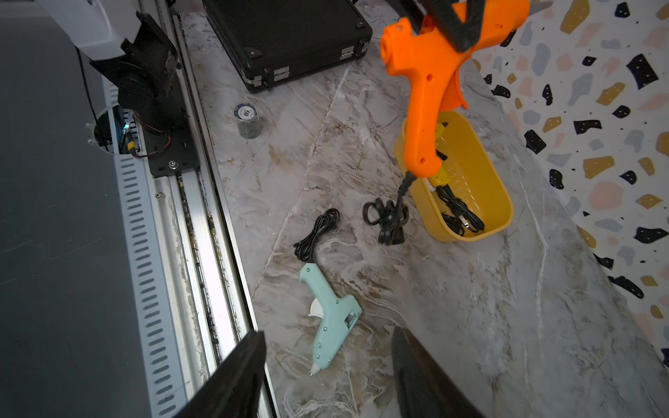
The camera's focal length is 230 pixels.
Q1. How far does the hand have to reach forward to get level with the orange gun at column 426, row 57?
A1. About 13.3 cm.

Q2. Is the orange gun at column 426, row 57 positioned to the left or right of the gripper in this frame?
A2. Right.

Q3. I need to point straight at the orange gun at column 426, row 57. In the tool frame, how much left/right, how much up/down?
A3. Right by 6.8 cm; up by 10.3 cm.

